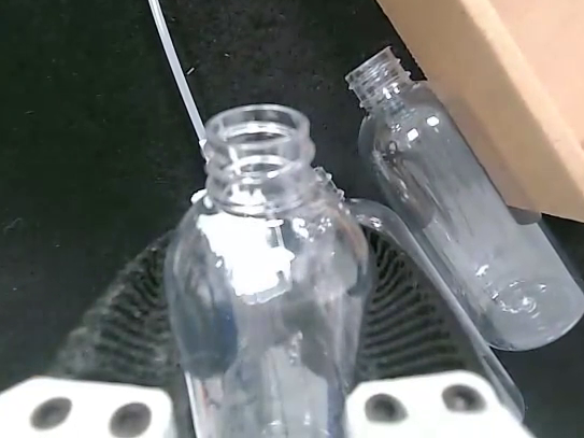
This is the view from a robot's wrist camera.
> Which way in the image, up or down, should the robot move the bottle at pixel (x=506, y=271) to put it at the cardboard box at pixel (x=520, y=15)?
up
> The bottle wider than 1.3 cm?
yes
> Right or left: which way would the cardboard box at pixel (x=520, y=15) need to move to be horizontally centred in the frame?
left
